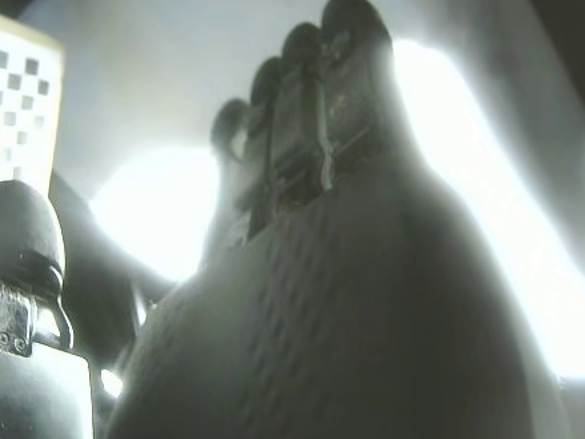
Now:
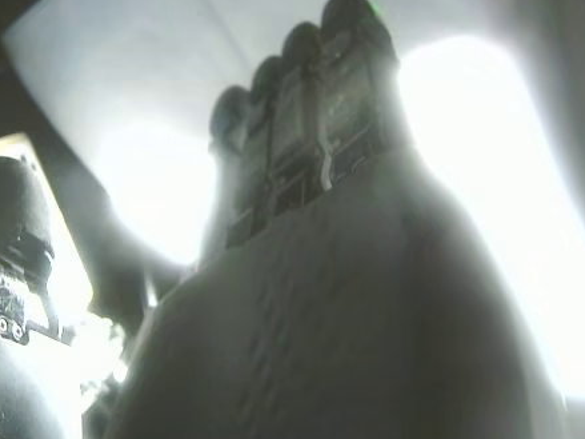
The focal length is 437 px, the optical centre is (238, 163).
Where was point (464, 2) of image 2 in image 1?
[399, 8]
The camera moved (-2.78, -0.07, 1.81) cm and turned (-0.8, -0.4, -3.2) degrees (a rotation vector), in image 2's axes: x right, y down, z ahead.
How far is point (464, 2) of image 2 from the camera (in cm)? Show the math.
In image 1: (399, 8)
Lens distortion: small
Corrected for the turn = (399, 8) rotated by (0.8, 0.4, 3.2) degrees = (412, 10)
Parallax in x = 412 - 464 = -52 px
Pixels from centre = 412 - 238 = 174 px
Depth = (focal length * move right - pixels from centre * move ahead) / parallax = (437 * (-2.78) - 174 * 1.81) / (-52) = (-1214.86 - 314.94) / (-52) = -1529.8 / (-52) = 29.4 cm
